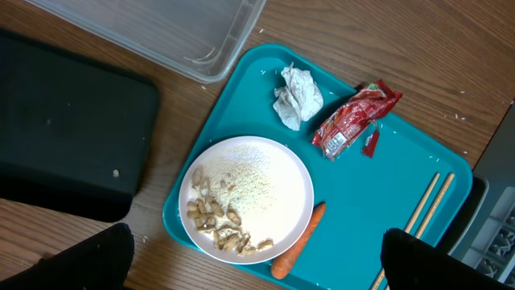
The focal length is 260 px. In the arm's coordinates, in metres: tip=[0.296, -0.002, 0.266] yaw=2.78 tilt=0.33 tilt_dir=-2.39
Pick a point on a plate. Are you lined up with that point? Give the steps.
Plate: pixel (247, 149)
Going straight down, the gripper lands at: (228, 141)
Gap right in the image ≈ 0.027 m
Gap up in the image ≈ -0.012 m
Image right, in the arm's axes = (cos(yaw), sin(yaw)) = (cos(2.78), sin(2.78)) = (-0.935, 0.354)
Image up, in the arm's axes = (-sin(yaw), cos(yaw)) = (-0.354, -0.935)
Move = gap right · image right + gap up · image up = 0.027 · (-0.935, 0.354) + (-0.012) · (-0.354, -0.935) = (-0.021, 0.021) m
Target = tip + move = (0.296, -0.002) + (-0.021, 0.021) = (0.275, 0.019) m
Distance to move = √((-0.021)² + 0.021²) = 0.030 m
Lined up (within 0.02 m)? 0.030 ≥ 0.02, so no
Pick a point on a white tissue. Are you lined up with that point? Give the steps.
White tissue: pixel (299, 103)
Going straight down, the gripper lands at: (228, 141)
Gap right in the image ≈ 0.088 m
Gap up in the image ≈ 0.050 m
Image right, in the arm's axes = (cos(yaw), sin(yaw)) = (cos(2.78), sin(2.78)) = (-0.935, 0.354)
Image up, in the arm's axes = (-sin(yaw), cos(yaw)) = (-0.354, -0.935)
Move = gap right · image right + gap up · image up = 0.088 · (-0.935, 0.354) + 0.050 · (-0.354, -0.935) = (-0.100, -0.016) m
Target = tip + move = (0.296, -0.002) + (-0.100, -0.016) = (0.196, -0.018) m
Distance to move = √((-0.100)² + (-0.016)²) = 0.101 m
Lined up (within 0.02 m)? 0.101 ≥ 0.02, so no
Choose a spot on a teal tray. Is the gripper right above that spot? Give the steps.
Teal tray: pixel (371, 189)
Going straight down, the gripper lands at: (228, 141)
Gap right in the image ≈ 0.219 m
Gap up in the image ≈ -0.079 m
Image right, in the arm's axes = (cos(yaw), sin(yaw)) = (cos(2.78), sin(2.78)) = (-0.935, 0.354)
Image up, in the arm's axes = (-sin(yaw), cos(yaw)) = (-0.354, -0.935)
Move = gap right · image right + gap up · image up = 0.219 · (-0.935, 0.354) + (-0.079) · (-0.354, -0.935) = (-0.177, 0.151) m
Target = tip + move = (0.296, -0.002) + (-0.177, 0.151) = (0.119, 0.149) m
Distance to move = √((-0.177)² + 0.151²) = 0.233 m
Lined up (within 0.02 m)? 0.233 ≥ 0.02, so no
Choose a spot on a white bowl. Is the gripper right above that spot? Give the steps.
White bowl: pixel (292, 173)
Going straight down, the gripper lands at: (228, 141)
Gap right in the image ≈ 0.090 m
Gap up in the image ≈ -0.047 m
Image right, in the arm's axes = (cos(yaw), sin(yaw)) = (cos(2.78), sin(2.78)) = (-0.935, 0.354)
Image up, in the arm's axes = (-sin(yaw), cos(yaw)) = (-0.354, -0.935)
Move = gap right · image right + gap up · image up = 0.090 · (-0.935, 0.354) + (-0.047) · (-0.354, -0.935) = (-0.068, 0.076) m
Target = tip + move = (0.296, -0.002) + (-0.068, 0.076) = (0.228, 0.074) m
Distance to move = √((-0.068)² + 0.076²) = 0.102 m
Lined up (within 0.02 m)? 0.102 ≥ 0.02, so no
